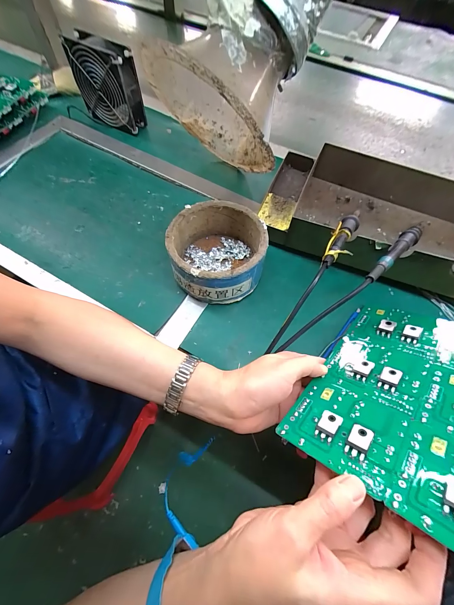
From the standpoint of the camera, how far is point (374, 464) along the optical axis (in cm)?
18.6

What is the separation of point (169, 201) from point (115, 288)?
7.11 inches

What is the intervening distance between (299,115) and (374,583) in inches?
29.44

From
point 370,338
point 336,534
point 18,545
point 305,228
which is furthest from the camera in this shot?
point 18,545

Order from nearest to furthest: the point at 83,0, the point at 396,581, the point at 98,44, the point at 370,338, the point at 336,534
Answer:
1. the point at 396,581
2. the point at 336,534
3. the point at 370,338
4. the point at 98,44
5. the point at 83,0

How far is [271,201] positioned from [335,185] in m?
0.133

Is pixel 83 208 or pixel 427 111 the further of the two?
pixel 427 111

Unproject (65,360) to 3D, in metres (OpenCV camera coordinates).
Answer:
(-0.170, 0.061, 0.272)

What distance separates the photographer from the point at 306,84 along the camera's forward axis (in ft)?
2.183

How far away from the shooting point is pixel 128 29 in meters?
0.755

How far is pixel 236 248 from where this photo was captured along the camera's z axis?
1.238 ft

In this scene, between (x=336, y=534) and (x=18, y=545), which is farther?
(x=18, y=545)

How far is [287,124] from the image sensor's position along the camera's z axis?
582 mm

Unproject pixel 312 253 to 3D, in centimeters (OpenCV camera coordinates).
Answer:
(12.3, -7.1, 36.9)

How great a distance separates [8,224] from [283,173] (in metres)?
0.444

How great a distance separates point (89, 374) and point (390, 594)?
11.12 inches

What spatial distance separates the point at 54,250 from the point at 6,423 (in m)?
0.231

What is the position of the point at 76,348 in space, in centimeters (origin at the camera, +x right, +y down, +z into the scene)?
(-15.4, 4.7, 26.5)

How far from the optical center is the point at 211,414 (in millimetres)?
235

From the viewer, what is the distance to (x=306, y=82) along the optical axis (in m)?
0.665

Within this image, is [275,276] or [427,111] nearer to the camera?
[275,276]

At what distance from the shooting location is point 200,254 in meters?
0.373

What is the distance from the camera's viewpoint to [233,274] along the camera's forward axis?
0.289 metres
